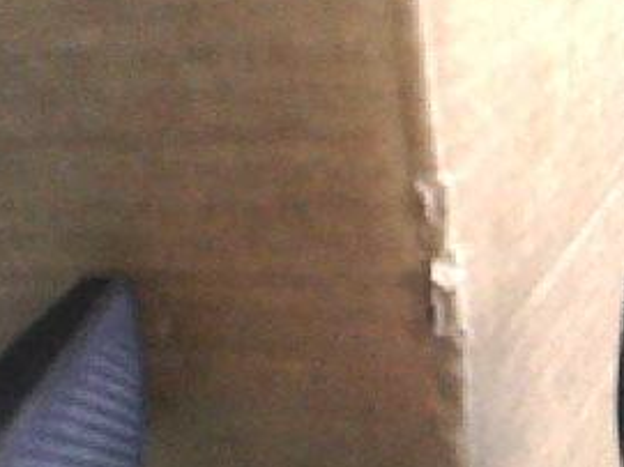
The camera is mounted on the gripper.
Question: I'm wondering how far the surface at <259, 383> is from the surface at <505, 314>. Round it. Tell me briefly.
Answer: Around 0.03m, point to point.

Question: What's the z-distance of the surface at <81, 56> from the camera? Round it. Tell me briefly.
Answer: 0.11m.

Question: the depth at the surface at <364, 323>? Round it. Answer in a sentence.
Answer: It's 0.11m away.

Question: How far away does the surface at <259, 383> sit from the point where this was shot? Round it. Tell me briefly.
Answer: About 0.12m from the camera.

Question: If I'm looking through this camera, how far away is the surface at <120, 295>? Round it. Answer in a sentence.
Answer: The depth is 0.11m.

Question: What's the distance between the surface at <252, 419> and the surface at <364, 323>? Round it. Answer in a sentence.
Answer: I get 0.02m.

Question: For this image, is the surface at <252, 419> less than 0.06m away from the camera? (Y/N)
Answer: N

